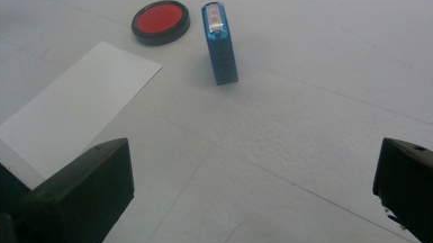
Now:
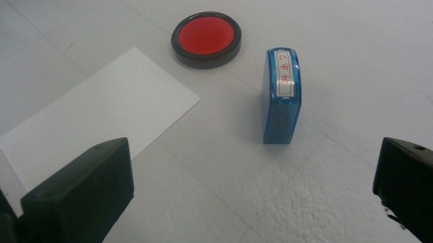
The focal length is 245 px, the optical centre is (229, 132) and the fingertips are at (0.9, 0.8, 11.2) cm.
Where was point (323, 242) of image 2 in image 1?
[273, 141]
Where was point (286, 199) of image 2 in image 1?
[240, 119]
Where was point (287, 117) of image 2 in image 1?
[224, 51]
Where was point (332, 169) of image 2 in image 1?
[274, 91]
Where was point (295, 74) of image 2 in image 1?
[222, 17]
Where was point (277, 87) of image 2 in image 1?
[210, 29]
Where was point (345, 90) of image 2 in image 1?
[278, 36]
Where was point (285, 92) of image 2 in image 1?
[215, 29]
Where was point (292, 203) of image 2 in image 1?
[245, 120]
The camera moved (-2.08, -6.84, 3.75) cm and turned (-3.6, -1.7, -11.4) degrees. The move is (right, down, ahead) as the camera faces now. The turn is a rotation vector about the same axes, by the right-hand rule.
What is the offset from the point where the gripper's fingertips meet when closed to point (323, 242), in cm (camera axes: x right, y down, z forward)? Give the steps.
Match in image 1: (273, 141)
Lens distortion: small
With the camera's turn undone = (273, 141) rotated by (3.6, 1.7, 11.4) degrees = (279, 135)
Parallax in y = 135 - 242 = -107 px
Pixels from centre = 135 - 132 = 3 px
Depth = (focal length · move down - pixels from centre · move ahead) / parallax = (245 · (-6.84) - 3 · 3.75) / (-107) = (-1675.8 - 11.25) / (-107) = -1687.05 / (-107) = 15.8 cm
Right of the camera = (x - centre x) · depth / focal length = (323 - 229) · 15.8 / 245 = 6.1 cm
Down from the camera = (y - centre y) · depth / focal length = (242 - 132) · 15.8 / 245 = 7.1 cm
From the fingertips = (right, down, depth) - fingertips = (6.1, 7.1, 15.8) - (0.9, 0.8, 11.2) = (5.2, 6.3, 4.6) cm
Would the fingertips close on that exact spot? no
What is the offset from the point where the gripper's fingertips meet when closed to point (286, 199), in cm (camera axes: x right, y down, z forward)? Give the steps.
Match in image 1: (240, 119)
Lens distortion: small
With the camera's turn undone = (240, 119) rotated by (3.6, 1.7, 11.4) degrees = (251, 107)
Parallax in y = 107 - 199 = -92 px
Pixels from centre = 107 - 132 = -25 px
Depth = (focal length · move down - pixels from centre · move ahead) / parallax = (245 · (-6.84) - (-25) · 3.75) / (-92) = (-1675.8 - (-93.75)) / (-92) = -1582.05 / (-92) = 17.2 cm
Right of the camera = (x - centre x) · depth / focal length = (286 - 229) · 17.2 / 245 = 4.0 cm
Down from the camera = (y - centre y) · depth / focal length = (199 - 132) · 17.2 / 245 = 4.7 cm
From the fingertips = (right, down, depth) - fingertips = (4.0, 4.7, 17.2) - (0.9, 0.8, 11.2) = (3.1, 3.9, 6.0) cm
Would the fingertips close on that exact spot? no
